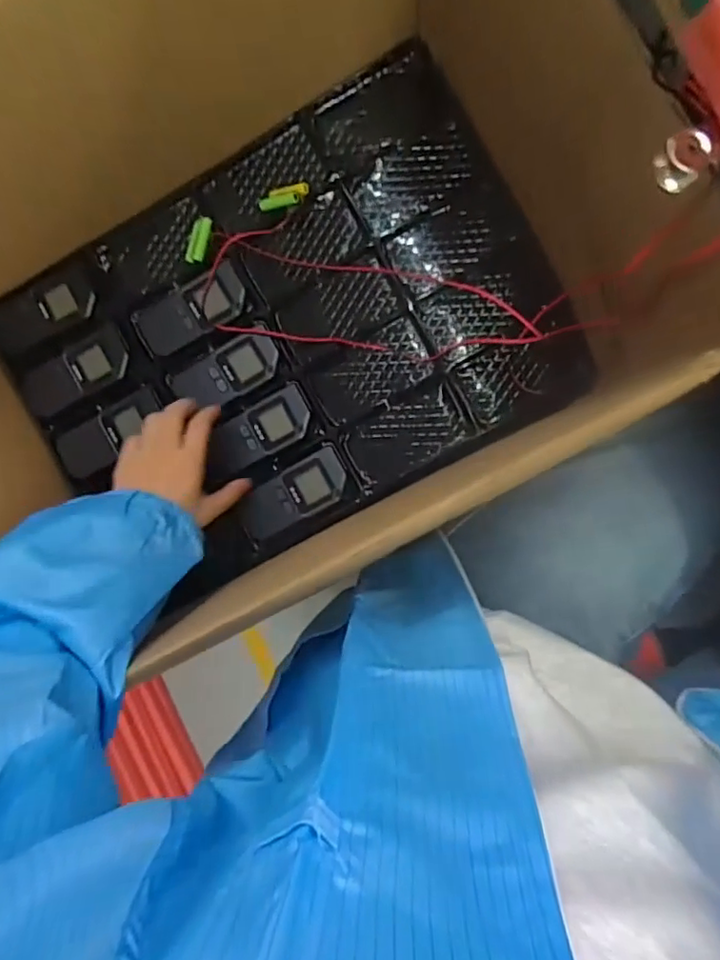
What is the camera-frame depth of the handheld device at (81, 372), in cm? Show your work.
Edges: (26, 404), (126, 345)
Real size across the line of sight ≈ 12.1 cm
Size in the image = √((126 − 26)² + (404 − 345)²) = 116 px
Focal length ≈ 580 px
Depth = focal length × real size ÷ size in the image = 580 × 12.1 ÷ 116 = 60.5 cm
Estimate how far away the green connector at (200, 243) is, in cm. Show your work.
Edges: (206, 216), (191, 264)
Real size across the line of sight ≈ 5.2 cm
Size in the image = √((206 − 191)² + (264 − 216)²) = 50 px
Depth = focal length × real size ÷ size in the image = 580 × 5.2 ÷ 50 = 60.3 cm
